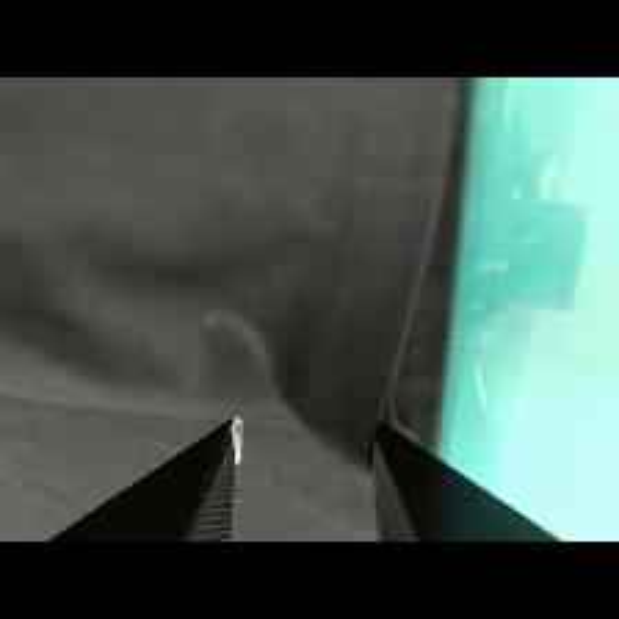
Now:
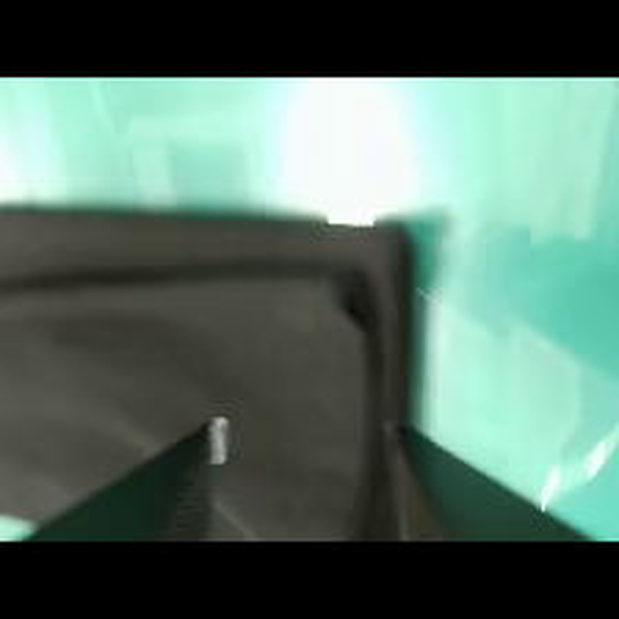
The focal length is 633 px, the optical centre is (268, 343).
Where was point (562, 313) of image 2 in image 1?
out of view
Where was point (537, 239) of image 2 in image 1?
out of view
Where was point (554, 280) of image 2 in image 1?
out of view
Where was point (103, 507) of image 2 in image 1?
on the gripper
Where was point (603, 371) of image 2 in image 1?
out of view
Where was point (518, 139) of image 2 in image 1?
out of view
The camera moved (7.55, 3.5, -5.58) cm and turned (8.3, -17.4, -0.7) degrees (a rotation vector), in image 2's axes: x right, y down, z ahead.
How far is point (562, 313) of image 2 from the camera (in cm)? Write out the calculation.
Same point in image 1: out of view, so can't triangulate
Depth by eye ≈ 20.3 cm
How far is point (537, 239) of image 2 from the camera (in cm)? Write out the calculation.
Same point in image 1: out of view, so can't triangulate
Depth by eye ≈ 19.9 cm
